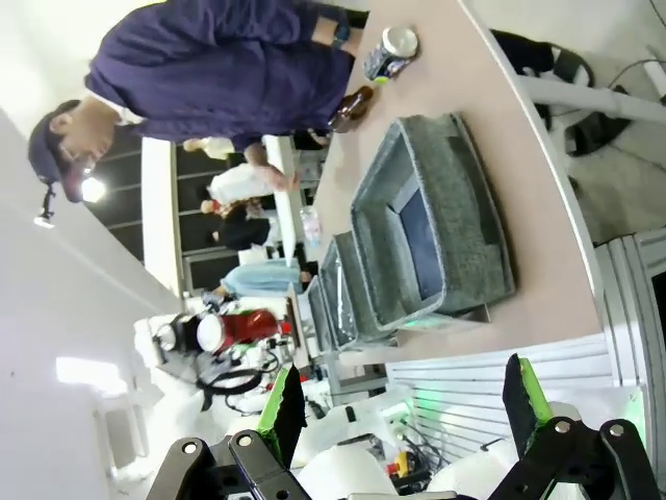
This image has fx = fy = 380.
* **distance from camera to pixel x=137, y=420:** 3.23 m
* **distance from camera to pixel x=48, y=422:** 1.80 m
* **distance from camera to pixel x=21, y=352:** 1.75 m
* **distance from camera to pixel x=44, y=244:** 2.30 m
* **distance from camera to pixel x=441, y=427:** 0.89 m
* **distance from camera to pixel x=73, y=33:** 2.44 m
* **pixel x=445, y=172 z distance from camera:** 0.38 m
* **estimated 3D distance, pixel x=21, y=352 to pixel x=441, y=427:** 2.35 m
